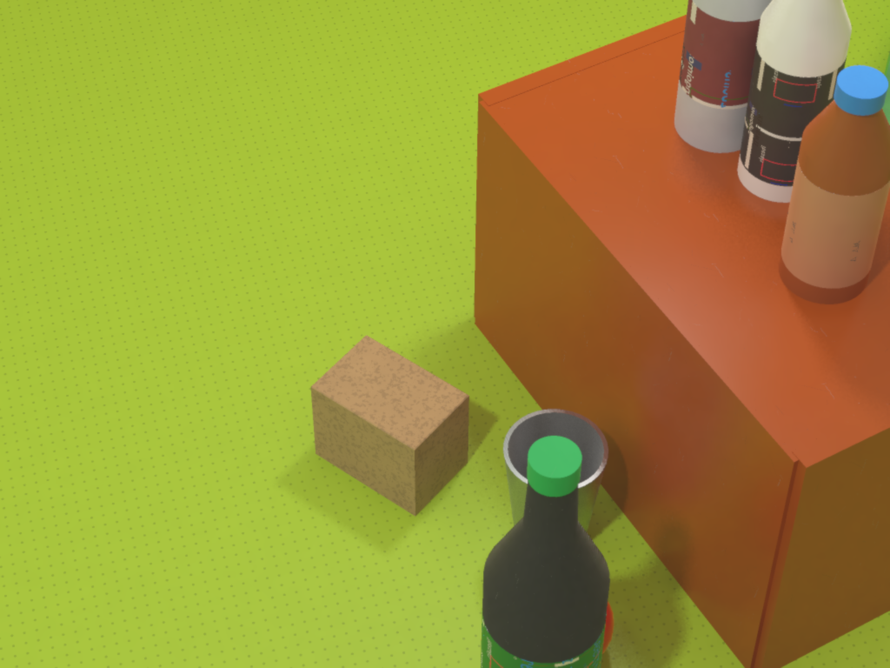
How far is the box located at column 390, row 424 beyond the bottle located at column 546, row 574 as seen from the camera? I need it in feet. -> 0.8 ft more distance.
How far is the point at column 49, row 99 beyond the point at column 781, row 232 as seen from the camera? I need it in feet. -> 1.4 ft more distance.
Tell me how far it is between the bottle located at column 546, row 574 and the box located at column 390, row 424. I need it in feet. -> Just about 0.9 ft.
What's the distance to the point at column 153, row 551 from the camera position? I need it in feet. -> I'd estimate 4.7 ft.
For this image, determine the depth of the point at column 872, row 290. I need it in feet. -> It's 4.2 ft away.
